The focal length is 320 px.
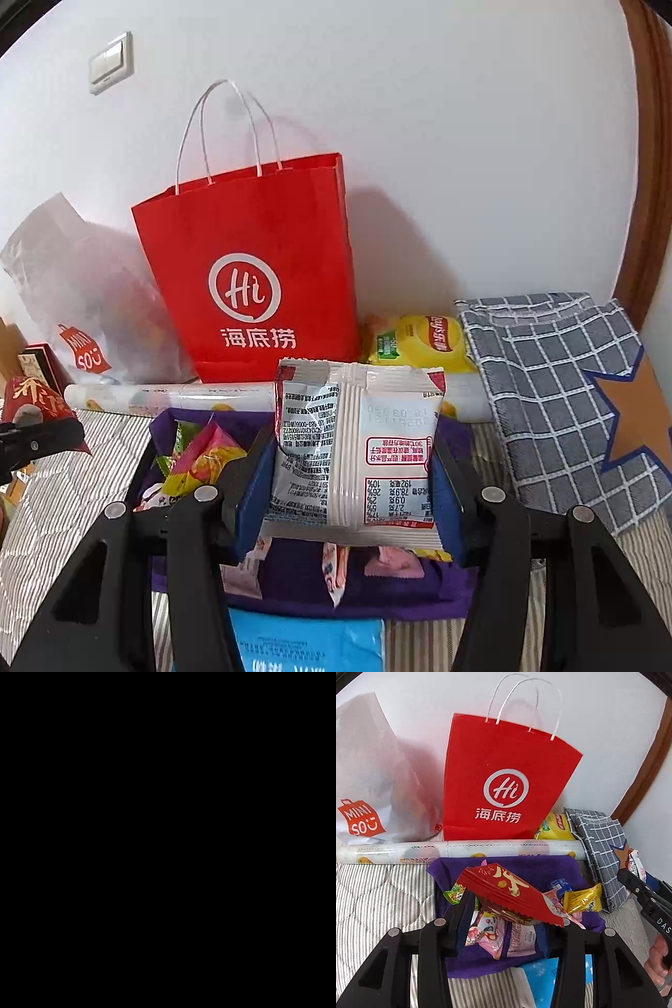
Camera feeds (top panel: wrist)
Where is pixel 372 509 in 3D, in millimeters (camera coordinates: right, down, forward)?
(11, 53, 87)

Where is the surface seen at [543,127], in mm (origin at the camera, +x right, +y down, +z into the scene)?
(264, -278, 281)

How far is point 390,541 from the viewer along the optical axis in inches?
3.55

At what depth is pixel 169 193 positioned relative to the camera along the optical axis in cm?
32.5

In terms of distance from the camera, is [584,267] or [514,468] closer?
[514,468]

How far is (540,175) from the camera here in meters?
0.322

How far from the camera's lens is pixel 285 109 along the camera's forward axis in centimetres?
31.3

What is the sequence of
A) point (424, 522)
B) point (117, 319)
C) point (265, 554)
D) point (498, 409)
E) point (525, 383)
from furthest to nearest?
point (117, 319), point (525, 383), point (498, 409), point (265, 554), point (424, 522)

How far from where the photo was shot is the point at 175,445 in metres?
0.289

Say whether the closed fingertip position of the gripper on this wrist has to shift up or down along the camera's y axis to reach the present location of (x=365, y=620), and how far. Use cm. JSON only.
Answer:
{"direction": "down", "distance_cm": 14.9}

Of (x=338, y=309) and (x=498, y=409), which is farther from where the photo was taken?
(x=338, y=309)

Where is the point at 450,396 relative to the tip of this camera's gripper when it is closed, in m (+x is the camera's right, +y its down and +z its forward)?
(0.116, 0.022, 0.196)

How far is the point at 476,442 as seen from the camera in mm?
322

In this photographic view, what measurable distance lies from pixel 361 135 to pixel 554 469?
419 millimetres

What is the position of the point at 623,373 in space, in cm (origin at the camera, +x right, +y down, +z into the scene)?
(35.9, 4.1, 27.6)

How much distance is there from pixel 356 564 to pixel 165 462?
0.240m

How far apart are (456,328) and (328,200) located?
0.254m

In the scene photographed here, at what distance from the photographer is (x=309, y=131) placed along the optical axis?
1.077ft

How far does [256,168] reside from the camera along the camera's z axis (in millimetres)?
337

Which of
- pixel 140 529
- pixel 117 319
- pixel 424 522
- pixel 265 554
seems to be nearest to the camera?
pixel 140 529

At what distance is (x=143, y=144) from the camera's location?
33.1 cm

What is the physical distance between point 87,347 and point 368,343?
402mm

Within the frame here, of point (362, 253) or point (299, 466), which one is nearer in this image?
point (299, 466)

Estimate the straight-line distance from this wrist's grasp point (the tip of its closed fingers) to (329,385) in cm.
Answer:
3.1

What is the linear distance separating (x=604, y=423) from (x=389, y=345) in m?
0.288

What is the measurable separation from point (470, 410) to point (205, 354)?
332mm

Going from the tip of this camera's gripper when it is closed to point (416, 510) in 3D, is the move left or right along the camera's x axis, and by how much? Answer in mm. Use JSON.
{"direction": "right", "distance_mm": 18}
